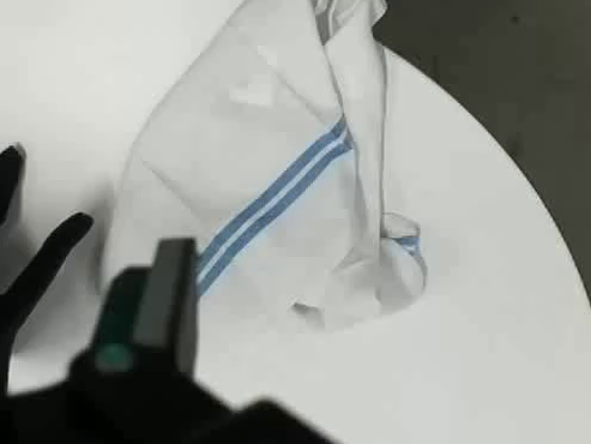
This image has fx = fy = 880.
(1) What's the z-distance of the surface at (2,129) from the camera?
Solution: Approximately 79.8 cm.
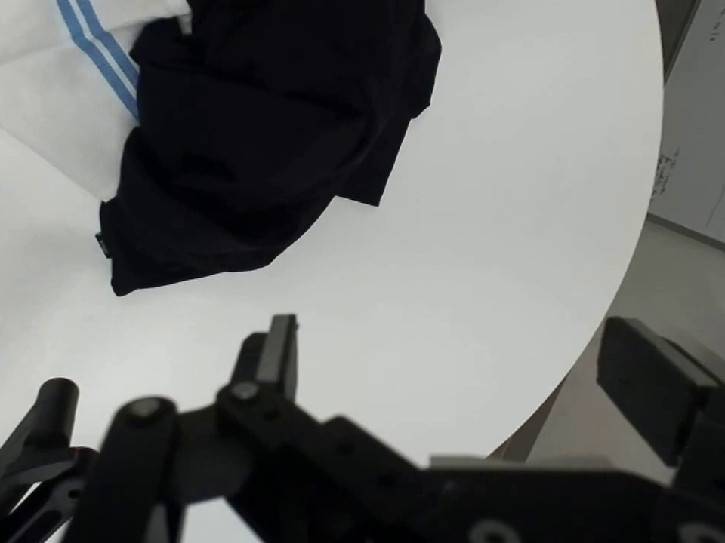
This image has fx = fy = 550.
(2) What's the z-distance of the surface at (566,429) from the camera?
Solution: Approximately 164.1 cm.
